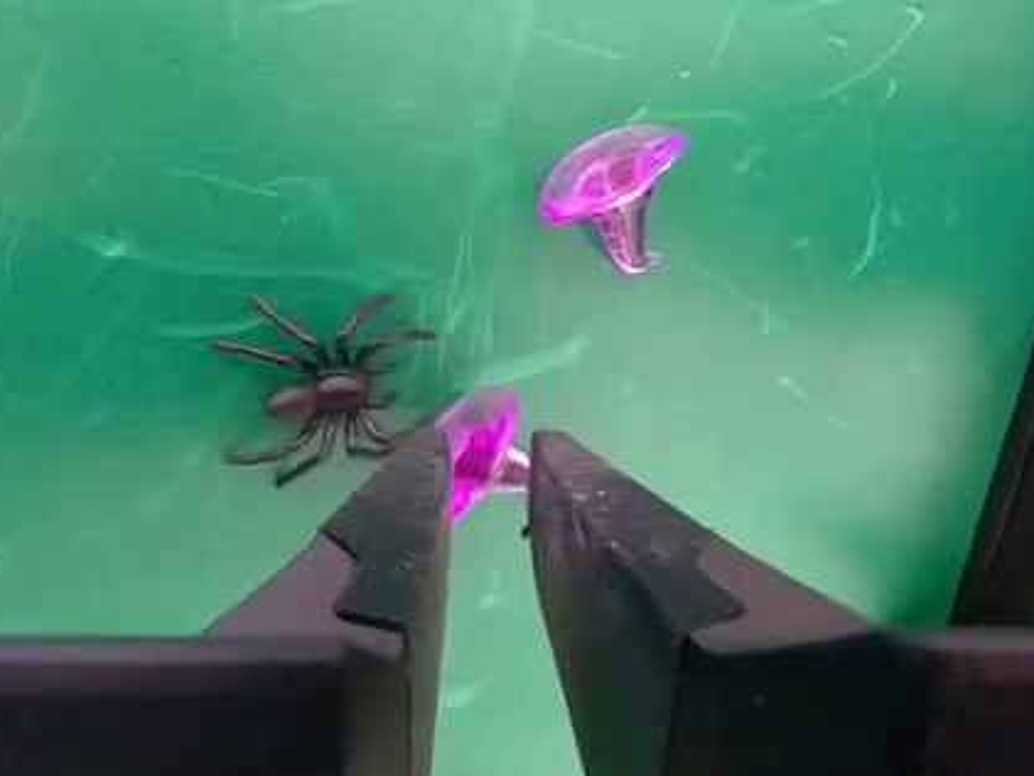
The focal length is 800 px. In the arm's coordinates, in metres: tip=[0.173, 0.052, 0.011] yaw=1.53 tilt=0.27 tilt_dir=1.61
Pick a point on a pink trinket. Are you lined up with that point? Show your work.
Pink trinket: at (482, 428)
Spot straight below the gripper: (463, 416)
Gap right in the picture ≈ 0.003 m
Gap up in the picture ≈ -0.001 m
Picture right, in the arm's axes = (cos(yaw), sin(yaw)) = (cos(1.53), sin(1.53)) = (0.041, 0.999)
Picture up, in the arm's axes = (-sin(yaw), cos(yaw)) = (-0.999, 0.041)
Move = gap right × picture right + gap up × picture up = 0.003 × (0.041, 0.999) + (-0.001) × (-0.999, 0.041) = (0.001, 0.003) m
New position = tip + move = (0.173, 0.052) + (0.001, 0.003) = (0.174, 0.055) m
Length of the move = √(0.001² + 0.003²) = 0.003 m
Lined up (within 0.02 m)? 0.003 < 0.02, so yes
